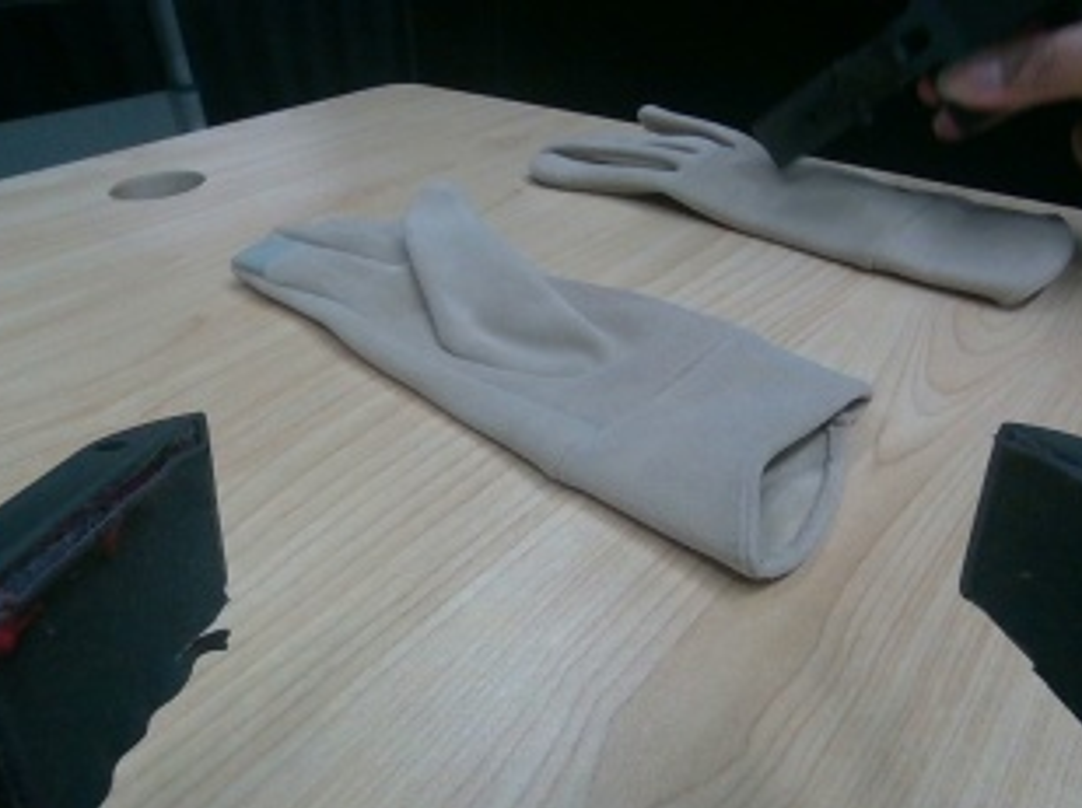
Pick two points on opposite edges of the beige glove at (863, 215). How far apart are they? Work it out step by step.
Physical size: about 23.0 cm
Edge pixels: (579, 140), (1063, 269)
Apparent size = sqrt((1063 - 579)^2 + (269 - 140)^2) = 501 px
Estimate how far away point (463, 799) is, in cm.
13.2
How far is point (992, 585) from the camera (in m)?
0.088
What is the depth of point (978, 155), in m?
0.399
